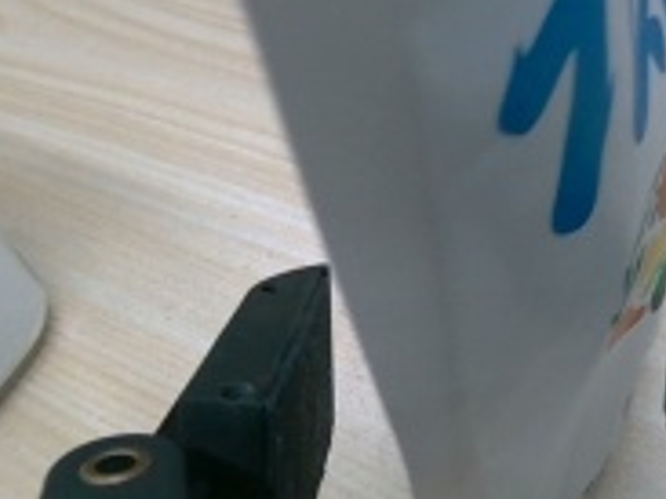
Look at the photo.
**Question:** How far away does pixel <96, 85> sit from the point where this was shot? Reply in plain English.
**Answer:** Pixel <96, 85> sits about 0.259 meters away.

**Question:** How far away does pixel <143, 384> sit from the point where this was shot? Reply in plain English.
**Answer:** Pixel <143, 384> sits about 0.184 meters away.

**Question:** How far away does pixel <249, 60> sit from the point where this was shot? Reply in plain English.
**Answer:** Pixel <249, 60> sits about 0.254 meters away.

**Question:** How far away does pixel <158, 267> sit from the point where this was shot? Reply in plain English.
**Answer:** Pixel <158, 267> sits about 0.206 meters away.

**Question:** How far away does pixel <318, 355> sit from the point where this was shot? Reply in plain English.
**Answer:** Pixel <318, 355> sits about 0.091 meters away.

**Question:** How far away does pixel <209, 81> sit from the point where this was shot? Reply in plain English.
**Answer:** Pixel <209, 81> sits about 0.250 meters away.

